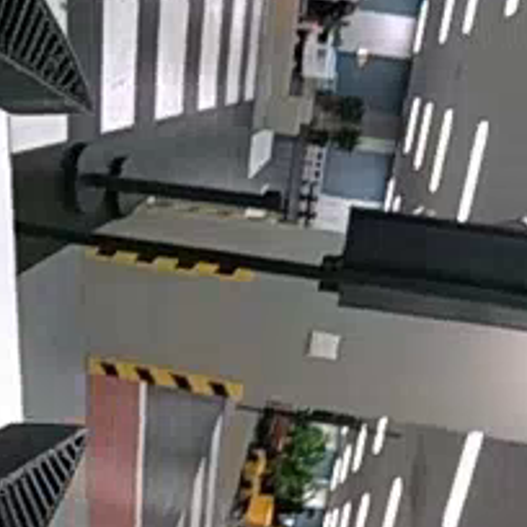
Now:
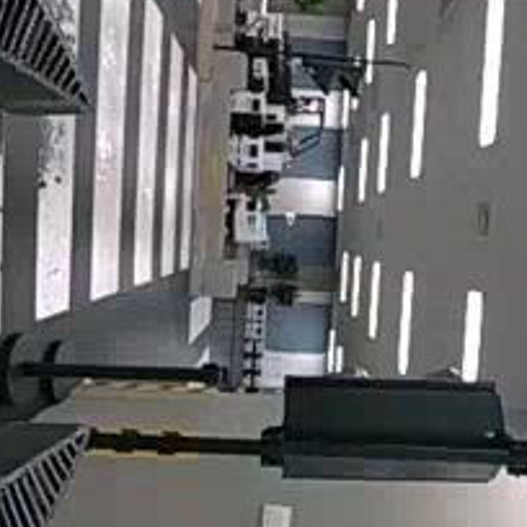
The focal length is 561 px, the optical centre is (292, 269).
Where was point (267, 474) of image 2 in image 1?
[323, 299]
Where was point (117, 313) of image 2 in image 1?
[180, 137]
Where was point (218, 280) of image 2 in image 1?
[281, 116]
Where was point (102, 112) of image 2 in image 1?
out of view
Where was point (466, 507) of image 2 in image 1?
[513, 353]
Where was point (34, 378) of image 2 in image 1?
[101, 189]
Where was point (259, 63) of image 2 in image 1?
out of view
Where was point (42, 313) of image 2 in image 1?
[107, 126]
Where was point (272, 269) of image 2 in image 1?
[336, 113]
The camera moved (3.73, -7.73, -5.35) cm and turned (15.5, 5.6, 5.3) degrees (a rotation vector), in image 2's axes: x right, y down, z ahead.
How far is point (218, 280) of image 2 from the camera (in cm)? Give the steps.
In image 1: (281, 116)
Lens distortion: small
Without the rotation = (281, 116) rotated by (-15.5, -5.6, -5.3) degrees = (220, 275)
Parallax in y = 275 - 280 = -5 px, too small to triangulate
Estimated depth: about 744.7 cm
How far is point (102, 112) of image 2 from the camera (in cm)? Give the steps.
In image 1: out of view, so can't triangulate
Estimated depth: about 331.1 cm
